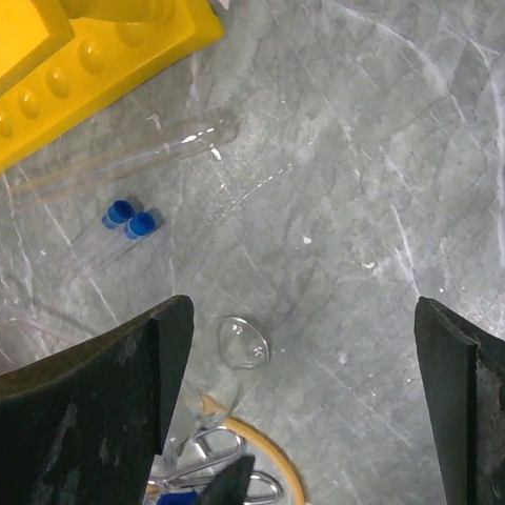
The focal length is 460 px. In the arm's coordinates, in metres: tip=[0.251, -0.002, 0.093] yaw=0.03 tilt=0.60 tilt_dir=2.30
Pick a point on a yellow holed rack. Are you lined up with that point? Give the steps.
Yellow holed rack: at (47, 36)
Where the gripper would land if it went straight down: (382, 220)
Offset right in the image ≈ -0.085 m
Offset up in the image ≈ 0.082 m
Image right, in the arm's axes = (cos(yaw), sin(yaw)) = (cos(0.03), sin(0.03)) = (1.000, 0.030)
Image up, in the arm's axes = (-sin(yaw), cos(yaw)) = (-0.030, 1.000)
Move = offset right × image right + offset up × image up = -0.085 × (1.000, 0.030) + 0.082 × (-0.030, 1.000) = (-0.087, 0.079) m
New position = tip + move = (0.251, -0.002) + (-0.087, 0.079) = (0.164, 0.077) m
Distance to move = √((-0.087)² + 0.079²) = 0.118 m
Lined up (within 0.02 m)? 0.118 ≥ 0.02, so no
